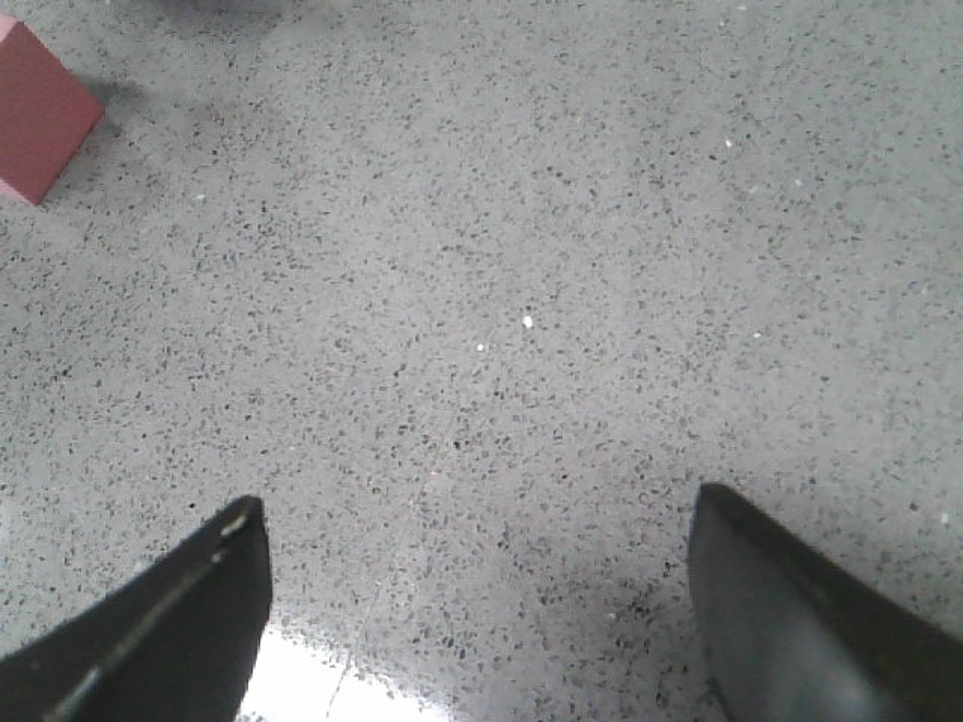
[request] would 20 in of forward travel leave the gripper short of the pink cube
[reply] No.
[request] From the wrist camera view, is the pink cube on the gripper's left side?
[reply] Yes.
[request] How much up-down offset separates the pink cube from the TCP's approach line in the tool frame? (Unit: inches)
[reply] Around 2.0 in up, I think.
